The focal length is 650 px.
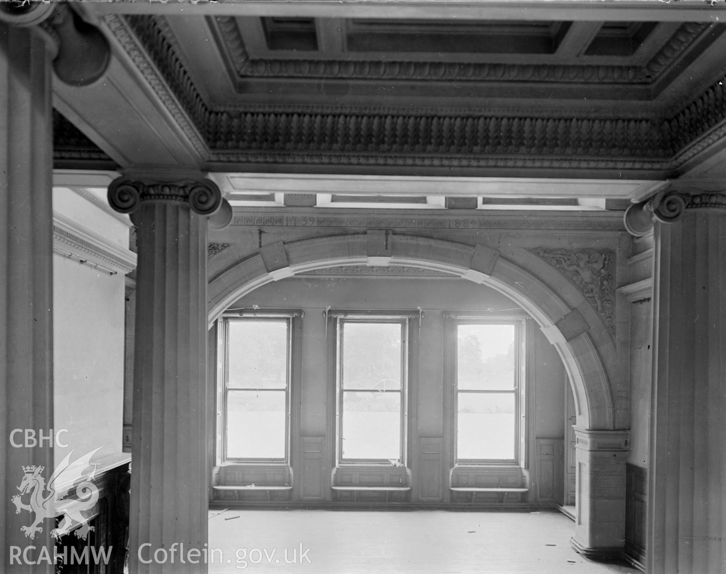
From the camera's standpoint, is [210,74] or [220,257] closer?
[210,74]

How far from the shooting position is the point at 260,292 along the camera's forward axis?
9000 millimetres

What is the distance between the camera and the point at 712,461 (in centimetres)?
283

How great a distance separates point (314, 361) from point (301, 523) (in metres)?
2.12

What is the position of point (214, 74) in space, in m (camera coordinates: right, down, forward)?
(-0.60, -0.87, 2.66)

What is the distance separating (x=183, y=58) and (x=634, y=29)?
1803mm

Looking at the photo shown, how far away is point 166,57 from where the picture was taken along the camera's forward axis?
7.30ft

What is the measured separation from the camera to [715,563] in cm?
280

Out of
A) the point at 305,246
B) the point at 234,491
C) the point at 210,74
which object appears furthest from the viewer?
the point at 234,491

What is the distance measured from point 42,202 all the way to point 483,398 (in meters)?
8.32

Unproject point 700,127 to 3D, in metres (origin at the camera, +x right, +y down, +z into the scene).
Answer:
(1.40, -0.66, 2.70)

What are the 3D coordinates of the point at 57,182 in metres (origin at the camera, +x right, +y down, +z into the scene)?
(-1.57, -0.54, 3.35)

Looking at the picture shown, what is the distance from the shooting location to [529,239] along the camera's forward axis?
657 cm

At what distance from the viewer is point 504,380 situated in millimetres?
9156

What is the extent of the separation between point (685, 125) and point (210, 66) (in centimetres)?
203

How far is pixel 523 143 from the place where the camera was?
3.00 m

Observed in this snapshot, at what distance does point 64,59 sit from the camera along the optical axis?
149cm

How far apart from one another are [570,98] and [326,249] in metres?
3.83

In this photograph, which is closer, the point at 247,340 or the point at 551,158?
the point at 551,158

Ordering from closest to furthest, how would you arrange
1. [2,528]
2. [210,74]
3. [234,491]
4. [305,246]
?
[2,528] < [210,74] < [305,246] < [234,491]

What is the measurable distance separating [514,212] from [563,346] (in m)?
1.46

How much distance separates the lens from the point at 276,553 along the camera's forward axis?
6.83 metres
